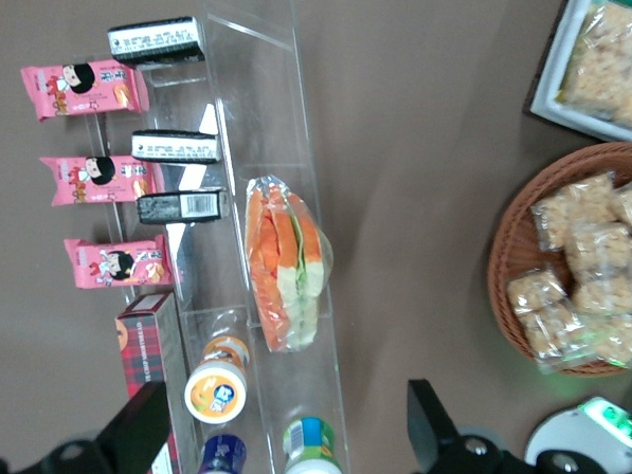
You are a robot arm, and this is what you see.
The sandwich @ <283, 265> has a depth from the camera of 265 mm.
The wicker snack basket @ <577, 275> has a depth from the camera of 487 mm.
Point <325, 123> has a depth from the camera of 501 mm.
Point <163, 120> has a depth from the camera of 484 mm.
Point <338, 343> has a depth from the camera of 550 mm.
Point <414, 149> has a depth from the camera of 512 mm.
